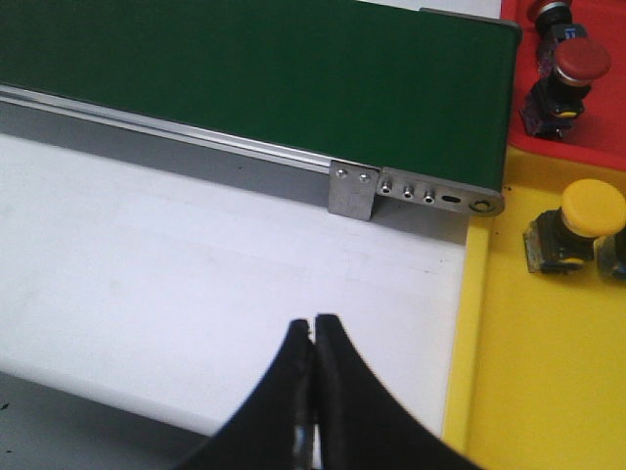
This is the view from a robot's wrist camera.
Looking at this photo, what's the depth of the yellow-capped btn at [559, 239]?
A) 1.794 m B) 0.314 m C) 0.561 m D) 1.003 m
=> B)
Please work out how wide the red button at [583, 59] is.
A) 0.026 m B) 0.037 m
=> B)
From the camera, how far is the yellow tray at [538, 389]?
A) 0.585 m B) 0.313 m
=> B)
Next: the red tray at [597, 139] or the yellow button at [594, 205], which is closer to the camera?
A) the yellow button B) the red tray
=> A)
